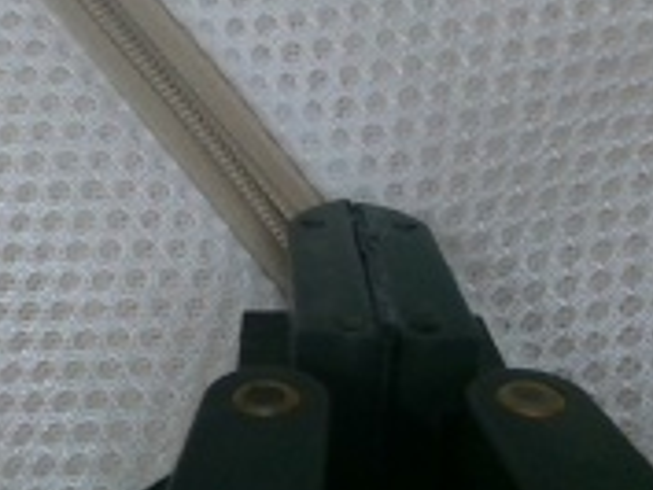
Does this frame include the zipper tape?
yes
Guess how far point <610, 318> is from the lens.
3.7 inches
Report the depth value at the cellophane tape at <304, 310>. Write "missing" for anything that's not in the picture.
missing
